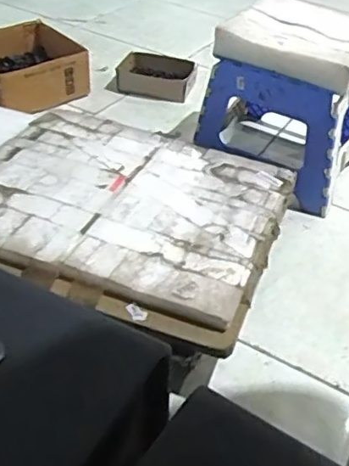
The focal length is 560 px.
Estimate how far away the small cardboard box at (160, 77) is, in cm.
148.4
